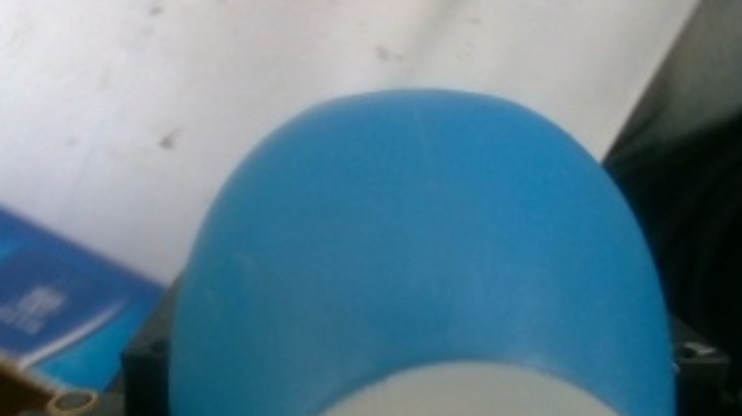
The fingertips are 265 millimetres off the table.
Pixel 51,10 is 0 millimetres above the table.
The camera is 372 millimetres above the table.
